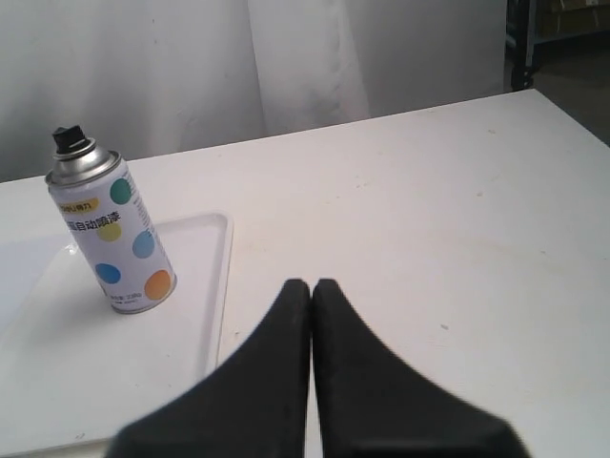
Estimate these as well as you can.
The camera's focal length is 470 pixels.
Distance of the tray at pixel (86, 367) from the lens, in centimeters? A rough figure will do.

37 cm.

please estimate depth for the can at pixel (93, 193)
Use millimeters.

356 mm.

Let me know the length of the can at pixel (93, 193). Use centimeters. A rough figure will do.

17 cm.

